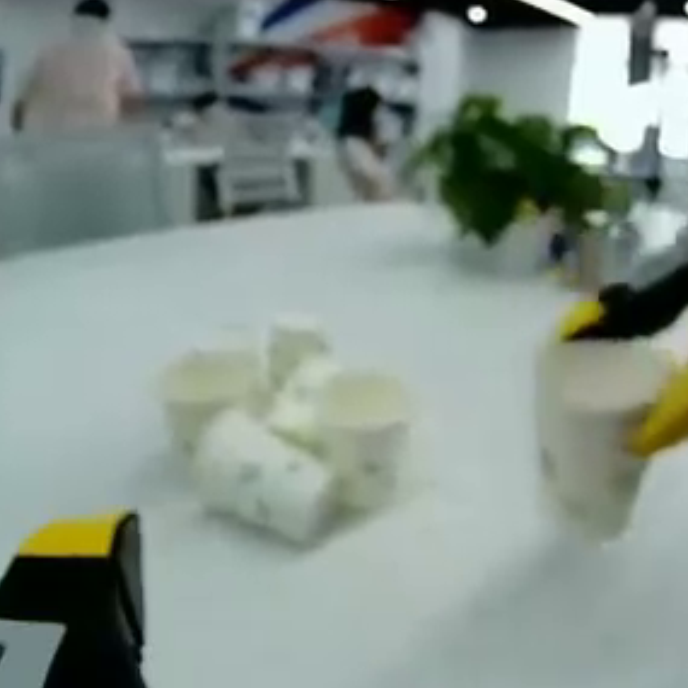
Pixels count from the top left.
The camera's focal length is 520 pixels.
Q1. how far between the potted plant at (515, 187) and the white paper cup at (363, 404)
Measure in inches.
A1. ~22 inches

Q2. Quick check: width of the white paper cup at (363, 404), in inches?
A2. ~2 inches

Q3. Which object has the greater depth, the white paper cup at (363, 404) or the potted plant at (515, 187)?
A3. the potted plant

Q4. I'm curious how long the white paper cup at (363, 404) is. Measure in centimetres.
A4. ~10 centimetres

